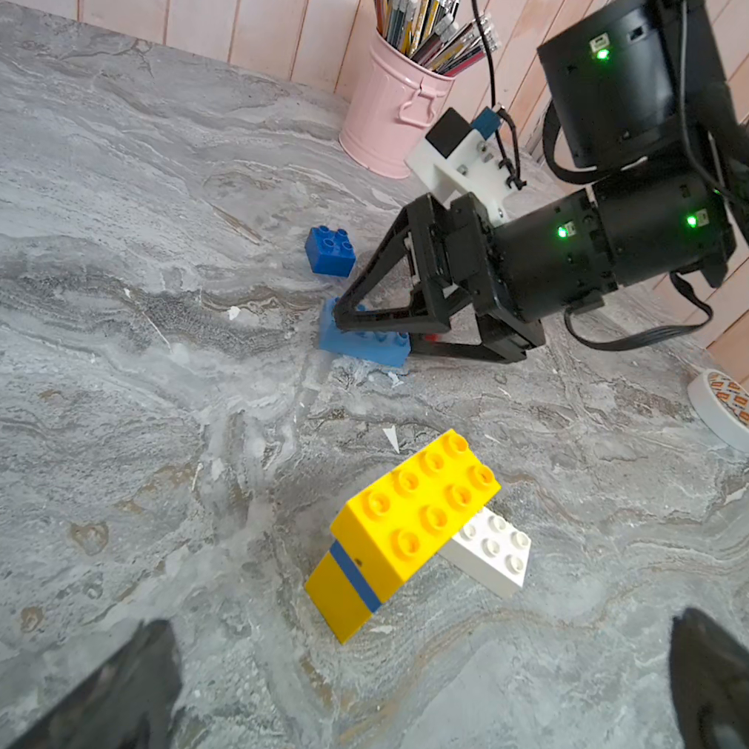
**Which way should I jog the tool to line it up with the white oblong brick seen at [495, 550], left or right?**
right

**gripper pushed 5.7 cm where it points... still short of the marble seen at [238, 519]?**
Yes

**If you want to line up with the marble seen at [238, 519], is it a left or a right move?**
left

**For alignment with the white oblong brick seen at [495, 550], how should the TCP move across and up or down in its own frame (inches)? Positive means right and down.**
[1.5, 5.1]

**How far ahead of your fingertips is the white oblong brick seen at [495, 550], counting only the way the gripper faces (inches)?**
5.4

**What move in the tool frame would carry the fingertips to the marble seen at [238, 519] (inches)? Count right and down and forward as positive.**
[-3.6, 3.6, 4.8]

